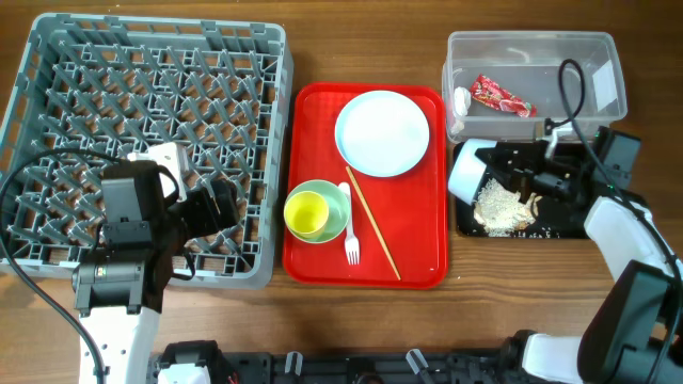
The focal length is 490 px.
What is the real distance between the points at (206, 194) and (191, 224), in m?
0.04
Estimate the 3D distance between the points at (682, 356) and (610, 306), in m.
0.07
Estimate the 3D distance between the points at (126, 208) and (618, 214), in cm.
55.5
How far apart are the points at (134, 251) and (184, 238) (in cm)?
11.2
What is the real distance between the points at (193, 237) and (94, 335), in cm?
21.8
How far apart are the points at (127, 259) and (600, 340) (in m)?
0.46
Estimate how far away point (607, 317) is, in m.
0.46
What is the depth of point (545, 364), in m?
0.62
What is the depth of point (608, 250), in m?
0.56
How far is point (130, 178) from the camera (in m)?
0.51
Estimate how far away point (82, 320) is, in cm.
46.0
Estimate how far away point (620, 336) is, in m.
0.44
